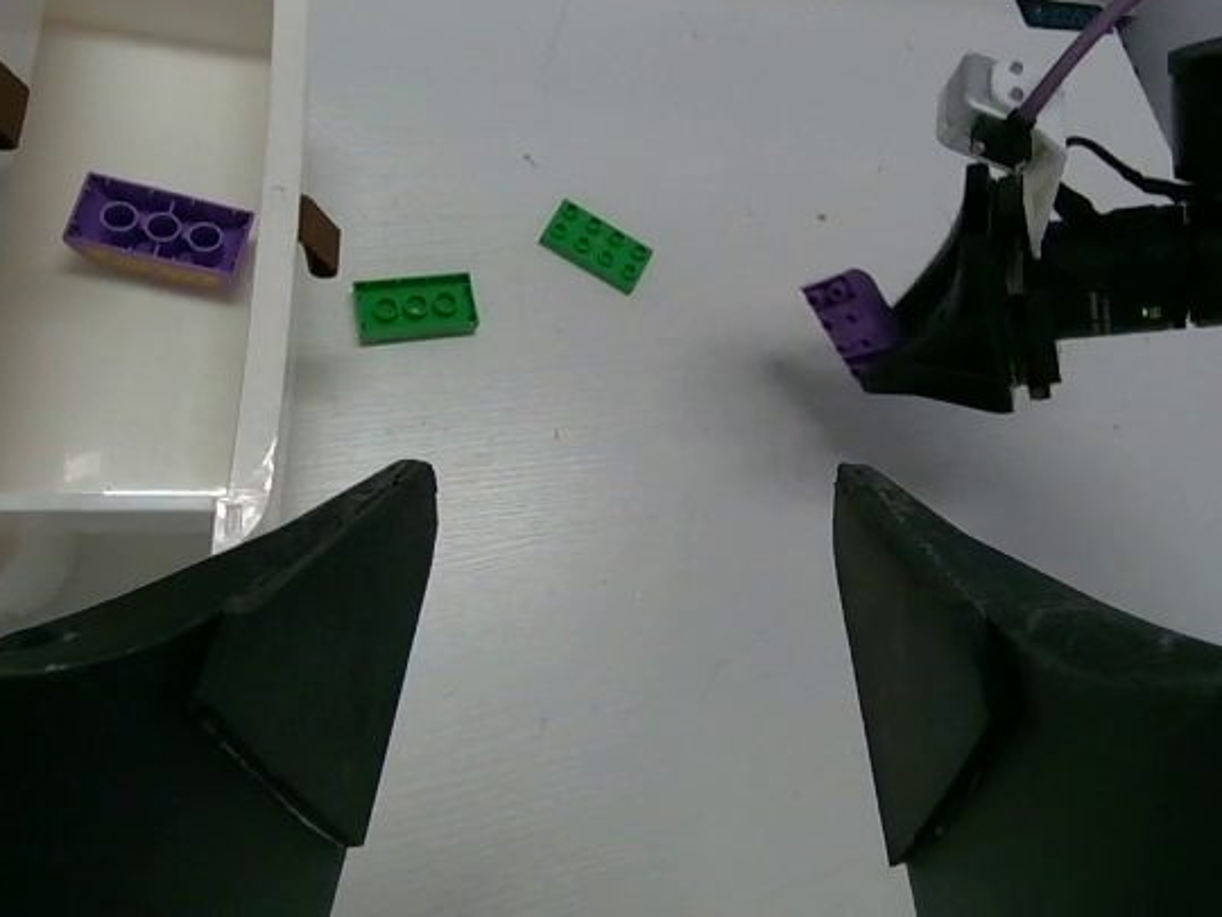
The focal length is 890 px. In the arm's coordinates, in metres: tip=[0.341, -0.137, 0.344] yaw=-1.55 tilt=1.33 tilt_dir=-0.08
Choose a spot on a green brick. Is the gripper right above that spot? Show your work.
Green brick: at (575, 236)
Spot straight below the gripper: (406, 676)
Gap right in the picture ≈ 0.067 m
Gap up in the picture ≈ 0.256 m
Picture right, in the arm's axes = (cos(yaw), sin(yaw)) = (cos(-1.55), sin(-1.55)) = (0.021, -1.000)
Picture up, in the arm's axes = (-sin(yaw), cos(yaw)) = (1.000, 0.021)
Move = gap right × picture right + gap up × picture up = 0.067 × (0.021, -1.000) + 0.256 × (1.000, 0.021) = (0.257, -0.062) m
Target = tip + move = (0.341, -0.137) + (0.257, -0.062) = (0.598, -0.199) m
Distance to move = √(0.257² + (-0.062)²) = 0.264 m
Lined up (within 0.02 m)? 0.264 ≥ 0.02, so no
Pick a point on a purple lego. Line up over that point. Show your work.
Purple lego: at (132, 227)
Spot straight below the gripper: (406, 676)
Gap right in the picture ≈ -0.139 m
Gap up in the picture ≈ 0.156 m
Picture right, in the arm's axes = (cos(yaw), sin(yaw)) = (cos(-1.55), sin(-1.55)) = (0.021, -1.000)
Picture up, in the arm's axes = (-sin(yaw), cos(yaw)) = (1.000, 0.021)
Move = gap right × picture right + gap up × picture up = -0.139 × (0.021, -1.000) + 0.156 × (1.000, 0.021) = (0.153, 0.142) m
Target = tip + move = (0.341, -0.137) + (0.153, 0.142) = (0.494, 0.005) m
Distance to move = √(0.153² + 0.142²) = 0.209 m
Already lined up (within 0.02 m)? 0.209 ≥ 0.02, so no
